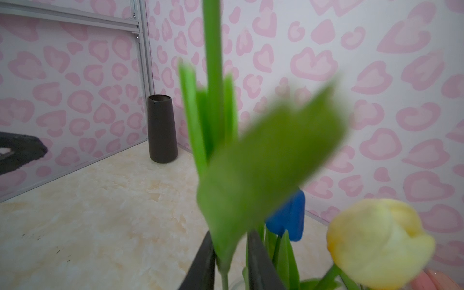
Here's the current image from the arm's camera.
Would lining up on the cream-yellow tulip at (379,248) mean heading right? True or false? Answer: True.
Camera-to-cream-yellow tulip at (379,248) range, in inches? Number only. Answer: 2.8
